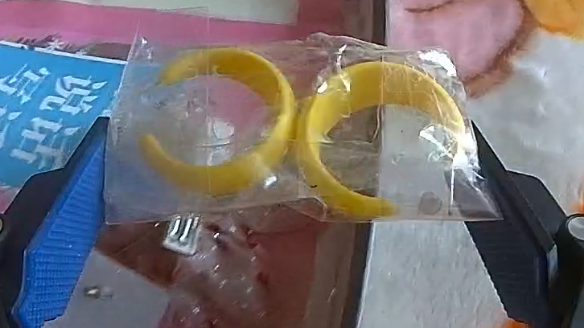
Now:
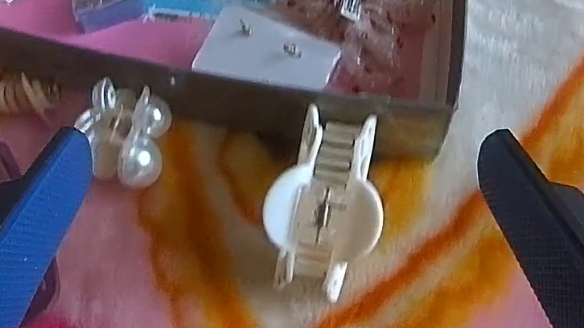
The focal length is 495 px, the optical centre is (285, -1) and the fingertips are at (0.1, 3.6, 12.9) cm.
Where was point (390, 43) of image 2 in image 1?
[246, 285]
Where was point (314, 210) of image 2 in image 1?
out of view
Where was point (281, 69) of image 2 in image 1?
[80, 323]
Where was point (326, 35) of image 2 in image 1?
[146, 271]
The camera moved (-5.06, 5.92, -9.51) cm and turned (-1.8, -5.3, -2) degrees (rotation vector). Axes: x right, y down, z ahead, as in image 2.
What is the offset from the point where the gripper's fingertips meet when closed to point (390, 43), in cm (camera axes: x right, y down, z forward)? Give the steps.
In image 1: (246, 285)
Lens distortion: too large to triangulate
Estimated depth ~ 23.1 cm
Right of the camera = (x - centre x) * depth / focal length = (390 - 285) * 23.1 / 495 = 4.9 cm
Down from the camera = (y - centre y) * depth / focal length = (43 - (-1)) * 23.1 / 495 = 2.1 cm
Offset = (right, down, depth) - fingertips = (4.9, 2.1, 23.1) - (0.1, 3.6, 12.9) = (4.8, -1.5, 10.2) cm
Between the fingers? no
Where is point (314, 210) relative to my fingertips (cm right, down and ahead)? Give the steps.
In image 1: out of view, so can't triangulate
Estimated depth ~ 15.4 cm
Right of the camera ~ 1.0 cm
Down from the camera ~ 7.1 cm
Offset = (right, down, depth) - fingertips = (1.0, 7.1, 15.4) - (0.1, 3.6, 12.9) = (0.9, 3.5, 2.5) cm
Between the fingers? no
